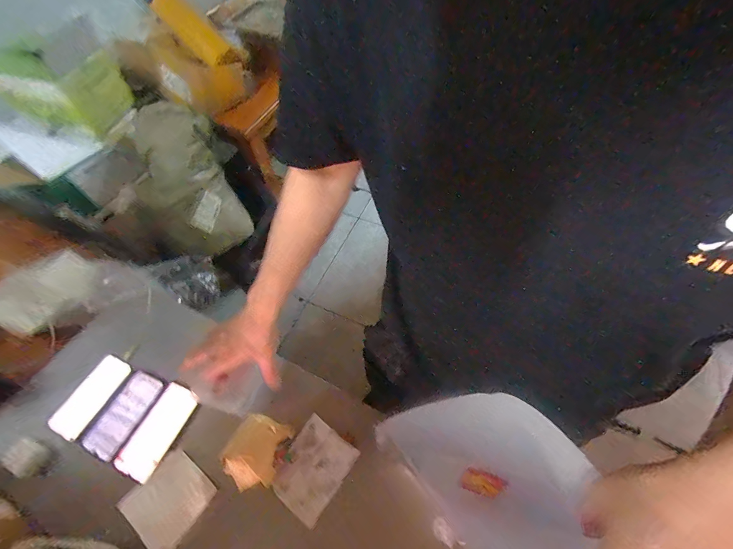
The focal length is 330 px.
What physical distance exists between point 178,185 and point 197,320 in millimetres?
417

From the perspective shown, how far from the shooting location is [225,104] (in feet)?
3.731

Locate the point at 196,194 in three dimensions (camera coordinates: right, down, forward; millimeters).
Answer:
(-558, -263, 1073)

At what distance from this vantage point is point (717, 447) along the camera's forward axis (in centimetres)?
23.9

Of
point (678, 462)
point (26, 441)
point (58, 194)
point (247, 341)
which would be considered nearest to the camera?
point (678, 462)

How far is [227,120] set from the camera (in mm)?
1149

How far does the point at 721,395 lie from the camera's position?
0.258m

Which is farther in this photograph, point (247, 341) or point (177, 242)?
point (177, 242)

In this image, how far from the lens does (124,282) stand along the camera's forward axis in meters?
0.780

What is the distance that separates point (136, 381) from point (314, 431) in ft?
1.250

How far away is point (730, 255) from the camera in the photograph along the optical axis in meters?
0.181

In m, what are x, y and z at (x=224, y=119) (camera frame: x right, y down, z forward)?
(-0.492, -0.537, 1.130)

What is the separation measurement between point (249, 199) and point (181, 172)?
0.992 ft

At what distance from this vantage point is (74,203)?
936mm

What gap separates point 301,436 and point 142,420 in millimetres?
304

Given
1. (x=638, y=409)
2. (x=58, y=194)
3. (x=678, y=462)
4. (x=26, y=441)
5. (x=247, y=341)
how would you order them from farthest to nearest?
(x=58, y=194), (x=26, y=441), (x=247, y=341), (x=638, y=409), (x=678, y=462)

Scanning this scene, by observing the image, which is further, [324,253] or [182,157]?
[182,157]

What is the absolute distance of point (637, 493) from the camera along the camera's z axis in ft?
0.827

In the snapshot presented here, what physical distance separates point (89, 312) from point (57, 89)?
559 mm

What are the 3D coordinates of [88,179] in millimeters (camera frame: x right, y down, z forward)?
(-787, -270, 923)

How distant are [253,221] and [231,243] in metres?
0.133

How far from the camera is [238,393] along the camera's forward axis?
1.979ft
